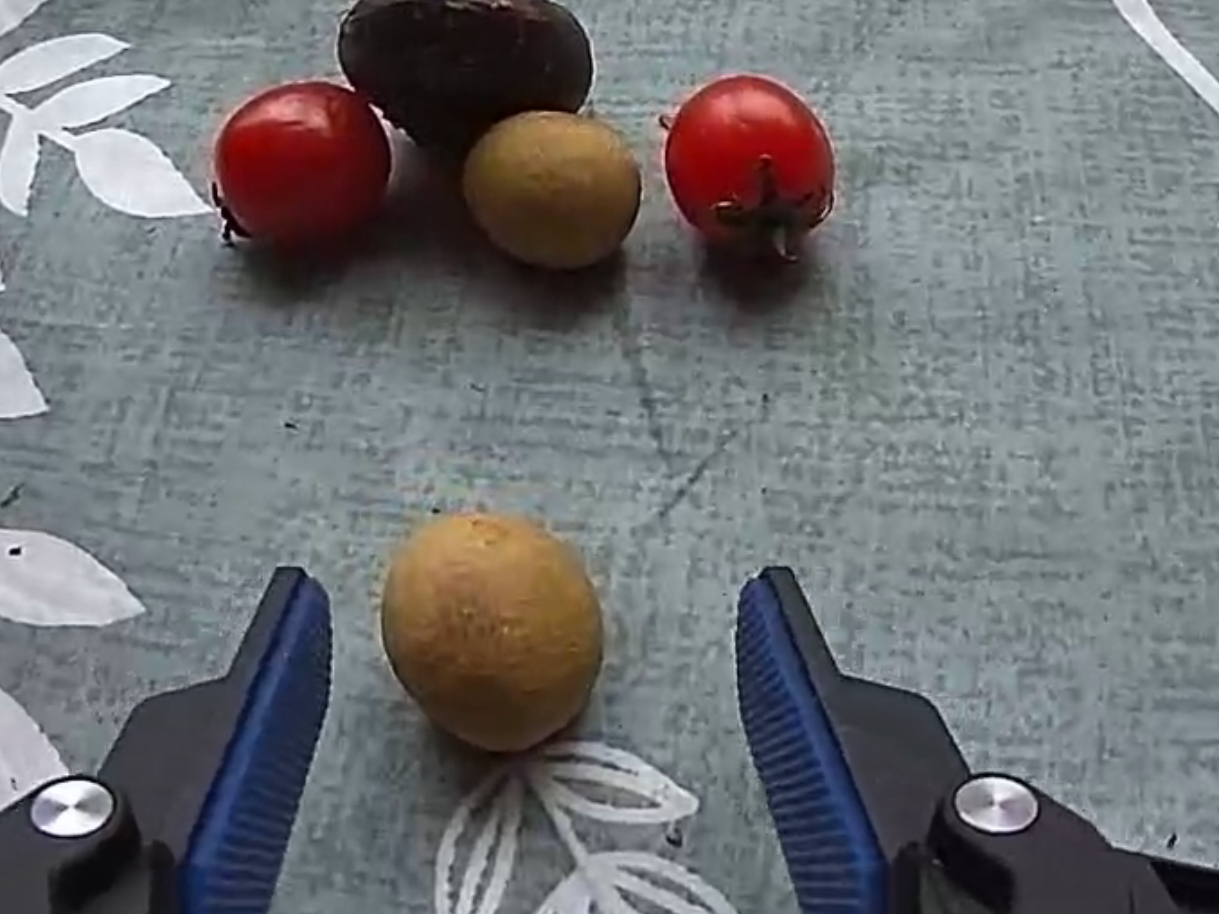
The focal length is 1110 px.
The physical width of the tan round fruit at x=491, y=623 comes out to 26mm.
Between the tan round fruit at x=491, y=623 and the dark fruit at x=450, y=47, the one more in the foreground is the tan round fruit.
